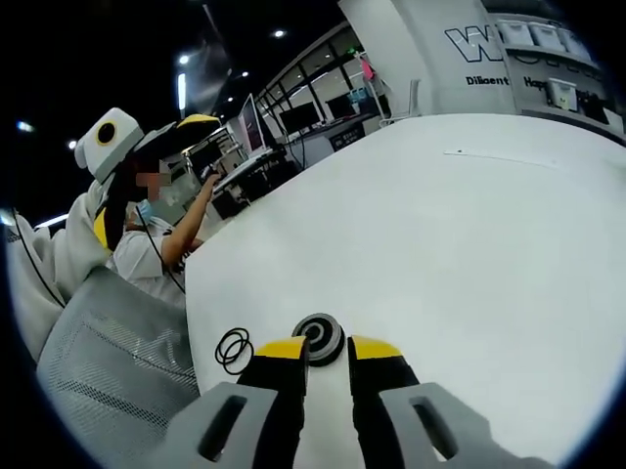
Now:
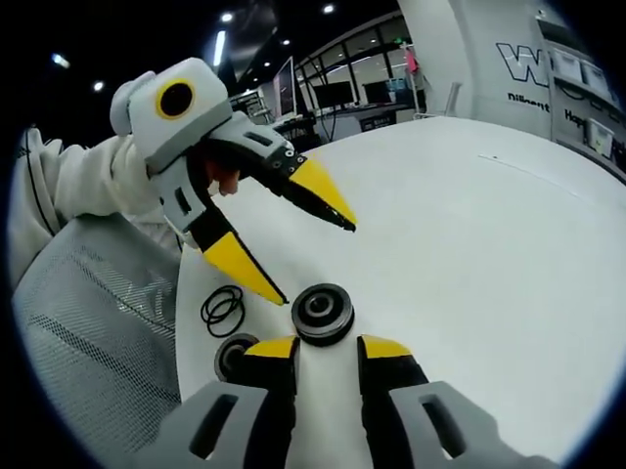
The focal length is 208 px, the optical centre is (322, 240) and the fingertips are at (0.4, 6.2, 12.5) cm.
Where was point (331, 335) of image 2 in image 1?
[324, 357]
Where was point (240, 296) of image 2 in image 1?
[247, 337]
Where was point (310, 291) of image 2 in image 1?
[304, 322]
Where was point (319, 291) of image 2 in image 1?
[311, 321]
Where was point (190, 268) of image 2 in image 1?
[196, 313]
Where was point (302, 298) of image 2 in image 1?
[298, 329]
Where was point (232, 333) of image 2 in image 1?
[245, 369]
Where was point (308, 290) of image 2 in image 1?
[302, 322]
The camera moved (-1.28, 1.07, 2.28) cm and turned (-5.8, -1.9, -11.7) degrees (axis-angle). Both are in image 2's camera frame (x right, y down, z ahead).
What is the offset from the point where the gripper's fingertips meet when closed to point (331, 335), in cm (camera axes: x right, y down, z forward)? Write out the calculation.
Match in image 1: (324, 357)
Lens distortion: too large to triangulate
Depth by eye ~ 11.8 cm
Right of the camera ~ 0.6 cm
Down from the camera ~ 5.9 cm
Offset = (right, down, depth) - fingertips = (0.6, 5.9, 11.8) - (0.4, 6.2, 12.5) = (0.2, -0.3, -0.7) cm
Between the fingers? yes
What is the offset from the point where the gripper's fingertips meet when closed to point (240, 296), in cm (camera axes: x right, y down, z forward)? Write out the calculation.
Match in image 1: (247, 337)
Lens distortion: too large to triangulate
Depth by eye ~ 17.8 cm
Right of the camera ~ -7.7 cm
Down from the camera ~ 5.3 cm
Offset = (right, down, depth) - fingertips = (-7.7, 5.3, 17.8) - (0.4, 6.2, 12.5) = (-8.1, -0.9, 5.3) cm
Between the fingers? no
